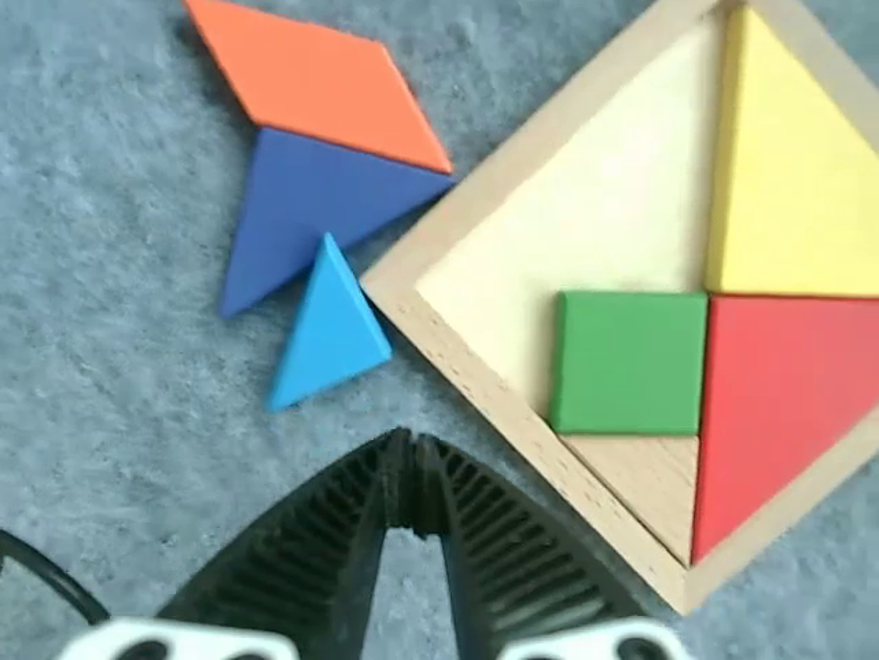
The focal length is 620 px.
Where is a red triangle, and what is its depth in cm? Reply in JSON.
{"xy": [783, 414], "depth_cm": 15.2}
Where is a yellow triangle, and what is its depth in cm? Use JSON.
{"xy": [797, 165], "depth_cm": 14.7}
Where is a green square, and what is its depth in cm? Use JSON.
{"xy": [631, 360], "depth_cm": 15.0}
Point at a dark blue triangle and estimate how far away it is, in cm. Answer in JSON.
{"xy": [309, 206], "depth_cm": 14.7}
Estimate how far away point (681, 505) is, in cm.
15.5
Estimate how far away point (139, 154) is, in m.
0.153
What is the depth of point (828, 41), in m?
0.145
